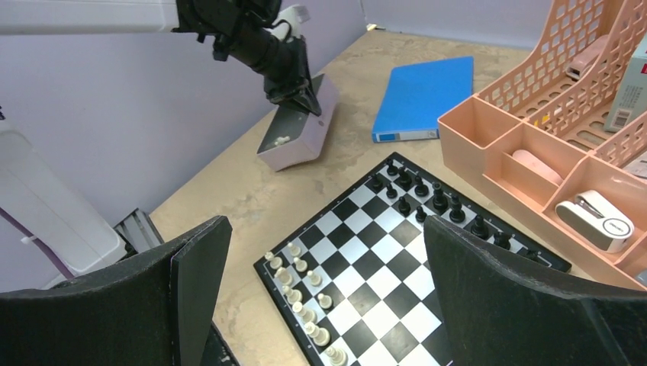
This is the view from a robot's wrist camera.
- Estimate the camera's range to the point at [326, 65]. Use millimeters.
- 860 millimeters
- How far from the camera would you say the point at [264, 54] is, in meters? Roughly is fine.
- 0.46 meters
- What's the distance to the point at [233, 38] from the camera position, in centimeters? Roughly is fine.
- 42 centimeters
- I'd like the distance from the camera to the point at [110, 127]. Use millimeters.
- 612 millimeters
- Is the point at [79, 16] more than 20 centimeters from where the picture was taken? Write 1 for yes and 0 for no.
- 1
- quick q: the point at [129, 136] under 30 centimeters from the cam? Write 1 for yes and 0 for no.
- 0
